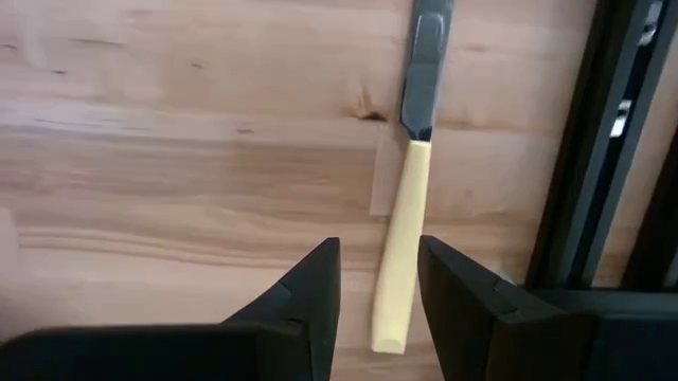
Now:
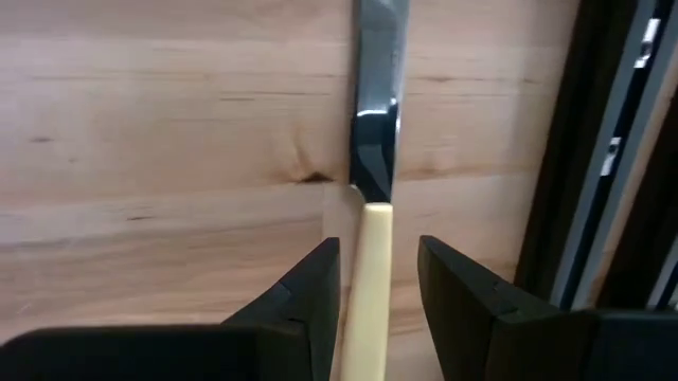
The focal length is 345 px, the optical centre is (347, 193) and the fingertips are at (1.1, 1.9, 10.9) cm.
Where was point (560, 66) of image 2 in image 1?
[582, 46]
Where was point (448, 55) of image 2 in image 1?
[487, 31]
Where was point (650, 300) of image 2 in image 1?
[670, 272]
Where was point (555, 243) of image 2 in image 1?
[572, 199]
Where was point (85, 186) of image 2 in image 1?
[214, 101]
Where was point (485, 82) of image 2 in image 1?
[517, 54]
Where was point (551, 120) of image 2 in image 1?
[573, 91]
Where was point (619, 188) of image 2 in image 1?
[630, 152]
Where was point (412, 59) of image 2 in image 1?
[457, 31]
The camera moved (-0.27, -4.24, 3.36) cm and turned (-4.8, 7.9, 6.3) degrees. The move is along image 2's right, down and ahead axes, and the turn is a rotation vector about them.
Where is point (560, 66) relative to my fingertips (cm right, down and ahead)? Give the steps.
Same point in image 1: (582, 46)
Lens distortion: small
With the camera's turn undone = (582, 46) rotated by (4.8, -7.9, -6.3) degrees = (508, 2)
Disparity in y = 2 - 66 = -64 px
Pixels from centre = 2 - 193 = -191 px
Depth = (focal length * move down - pixels from centre * move ahead) / disparity = (345 * (-4.24) - (-191) * 3.36) / (-64) = (-1462.8 - (-641.76)) / (-64) = -821.04 / (-64) = 12.8 cm
Right of the camera = (x - centre x) * depth / focal length = (560 - 347) * 12.8 / 345 = 7.9 cm
Down from the camera = (y - centre y) * depth / focal length = (66 - 193) * 12.8 / 345 = -4.7 cm
From the fingertips = (right, down, depth) - fingertips = (7.9, -4.7, 12.8) - (1.1, 1.9, 10.9) = (6.8, -6.6, 1.9) cm
Would the fingertips close on that exact spot? no
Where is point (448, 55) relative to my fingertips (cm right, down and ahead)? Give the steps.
Same point in image 1: (487, 31)
Lens distortion: small
With the camera's turn undone = (487, 31) rotated by (4.8, -7.9, -6.3) degrees = (419, -10)
Disparity in y = -10 - 55 = -65 px
Pixels from centre = -10 - 193 = -203 px
Depth = (focal length * move down - pixels from centre * move ahead) / disparity = (345 * (-4.24) - (-203) * 3.36) / (-65) = (-1462.8 - (-682.08)) / (-65) = -780.72 / (-65) = 12.0 cm
Right of the camera = (x - centre x) * depth / focal length = (448 - 347) * 12.0 / 345 = 3.5 cm
Down from the camera = (y - centre y) * depth / focal length = (55 - 193) * 12.0 / 345 = -4.8 cm
From the fingertips = (right, down, depth) - fingertips = (3.5, -4.8, 12.0) - (1.1, 1.9, 10.9) = (2.4, -6.7, 1.1) cm
Would the fingertips close on that exact spot? no
